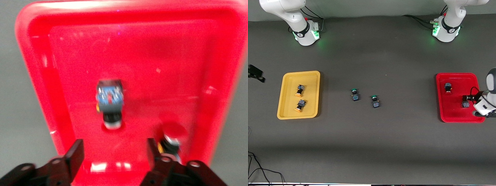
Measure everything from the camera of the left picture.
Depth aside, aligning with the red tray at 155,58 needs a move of 5.2 centimetres to the right and 10.9 centimetres up.
